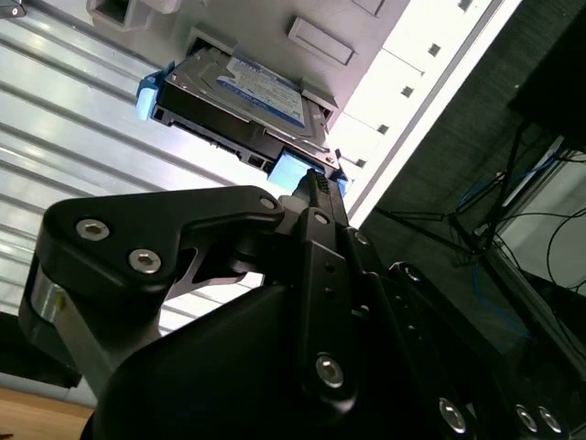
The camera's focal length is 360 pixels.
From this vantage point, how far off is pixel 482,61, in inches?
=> Maybe 41.9 in.
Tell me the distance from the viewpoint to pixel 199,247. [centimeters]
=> 9.7 cm or so.
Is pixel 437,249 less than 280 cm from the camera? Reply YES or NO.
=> YES
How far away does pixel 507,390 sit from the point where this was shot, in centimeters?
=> 8.6 cm or so.
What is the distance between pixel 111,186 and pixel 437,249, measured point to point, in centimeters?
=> About 131.5 cm apart.
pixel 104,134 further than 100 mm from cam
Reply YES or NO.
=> YES
